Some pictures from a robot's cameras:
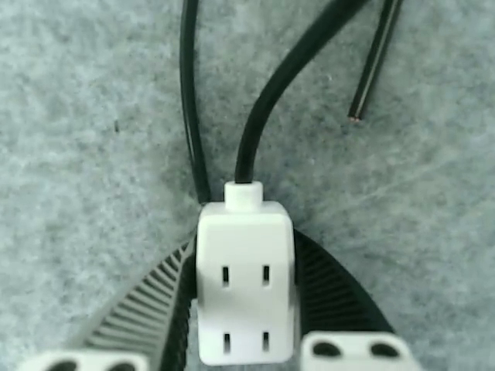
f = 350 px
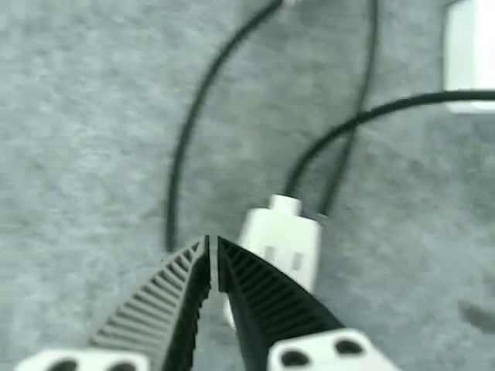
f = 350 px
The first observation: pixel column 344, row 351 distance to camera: 71 mm.
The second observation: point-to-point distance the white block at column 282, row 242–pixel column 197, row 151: 53 mm.
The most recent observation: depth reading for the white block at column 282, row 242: 140 mm.
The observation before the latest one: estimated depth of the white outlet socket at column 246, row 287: 100 mm.
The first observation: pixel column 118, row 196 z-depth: 113 mm.
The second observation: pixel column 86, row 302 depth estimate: 148 mm.
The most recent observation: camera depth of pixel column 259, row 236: 140 mm.
